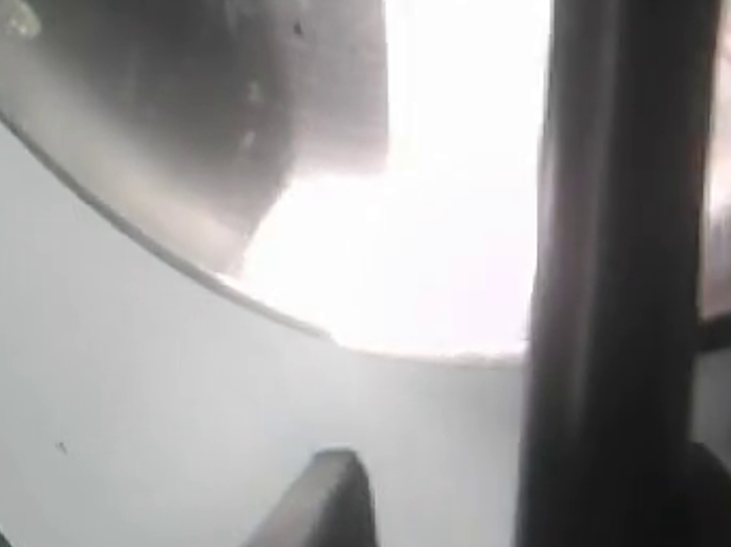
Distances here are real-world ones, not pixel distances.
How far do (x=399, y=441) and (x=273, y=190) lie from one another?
0.157ft

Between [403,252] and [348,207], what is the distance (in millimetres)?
11

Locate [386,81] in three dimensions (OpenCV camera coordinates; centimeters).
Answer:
(0.3, -2.5, 13.9)

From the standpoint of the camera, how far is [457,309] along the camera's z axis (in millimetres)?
134

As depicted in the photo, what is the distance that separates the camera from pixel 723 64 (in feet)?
0.342

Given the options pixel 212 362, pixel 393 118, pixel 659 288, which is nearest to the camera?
pixel 659 288

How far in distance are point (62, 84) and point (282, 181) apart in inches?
1.78

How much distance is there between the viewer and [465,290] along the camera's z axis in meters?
0.133

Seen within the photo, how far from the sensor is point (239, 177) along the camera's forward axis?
6.13 inches

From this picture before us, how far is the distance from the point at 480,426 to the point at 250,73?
6.2 cm

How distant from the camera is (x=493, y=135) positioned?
0.127 m

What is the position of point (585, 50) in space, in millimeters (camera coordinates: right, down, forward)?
(21, -21, 99)

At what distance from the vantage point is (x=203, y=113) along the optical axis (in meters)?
0.159

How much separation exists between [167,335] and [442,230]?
94 mm

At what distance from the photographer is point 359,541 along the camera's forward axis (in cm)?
11.1

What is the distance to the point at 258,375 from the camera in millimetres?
195

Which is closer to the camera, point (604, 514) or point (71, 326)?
point (604, 514)

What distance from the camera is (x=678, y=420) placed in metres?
0.099

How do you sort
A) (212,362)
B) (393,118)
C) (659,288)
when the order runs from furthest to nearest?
(212,362), (393,118), (659,288)

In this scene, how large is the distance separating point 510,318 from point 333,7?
4.8 cm

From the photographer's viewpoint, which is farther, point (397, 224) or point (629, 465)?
point (397, 224)

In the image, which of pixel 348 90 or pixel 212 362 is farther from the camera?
pixel 212 362

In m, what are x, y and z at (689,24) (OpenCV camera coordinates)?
(0.030, -0.023, 0.096)
